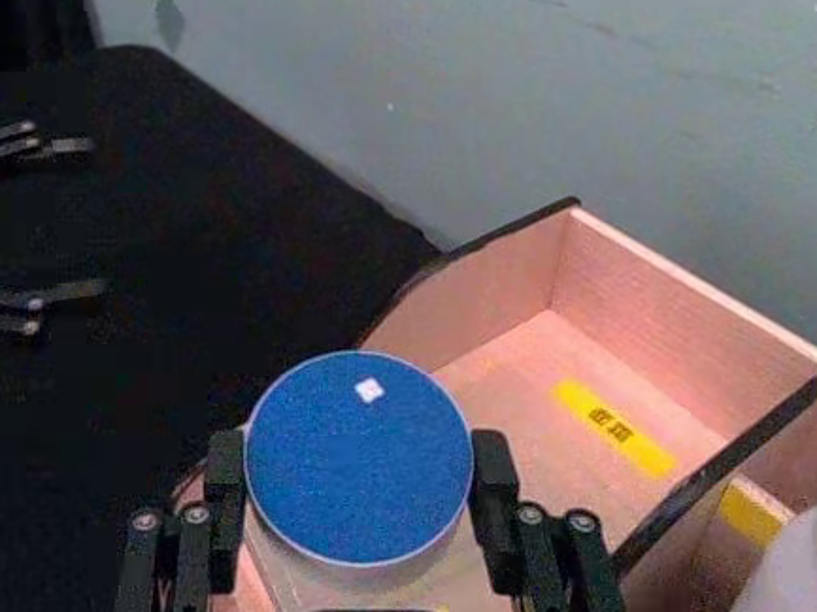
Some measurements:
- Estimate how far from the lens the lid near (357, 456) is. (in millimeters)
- Roughly 151 millimeters.
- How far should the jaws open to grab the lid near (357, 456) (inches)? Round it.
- Roughly 2 inches.
